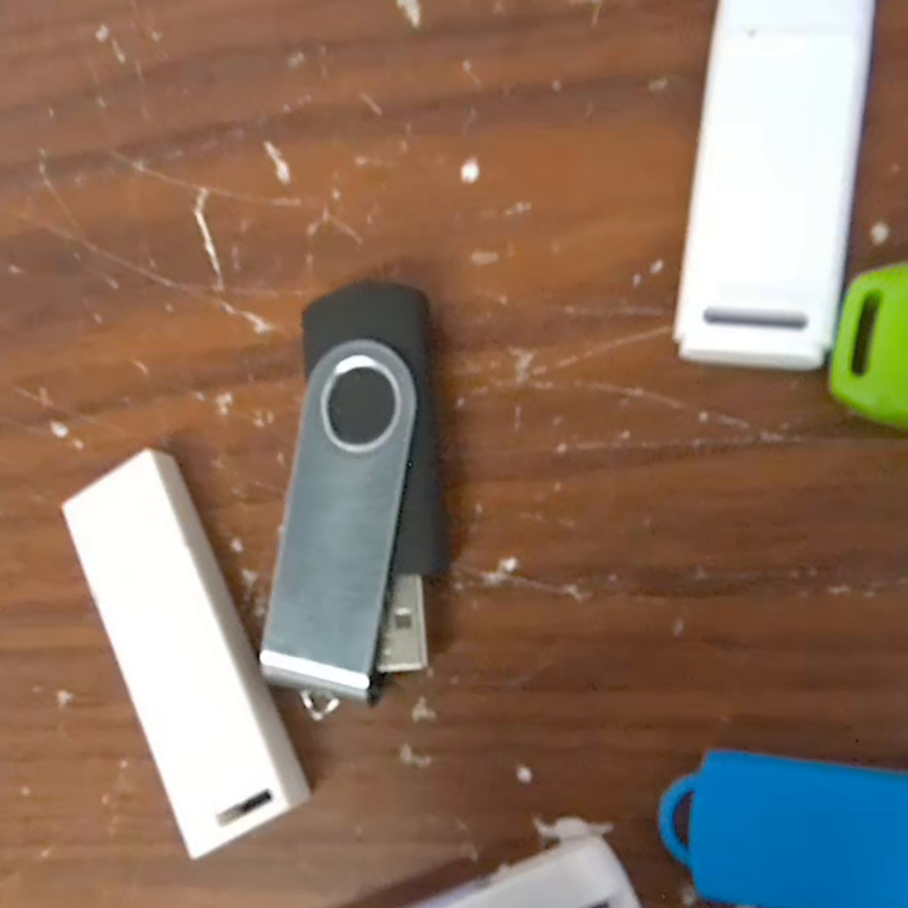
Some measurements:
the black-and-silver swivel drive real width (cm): 2.3
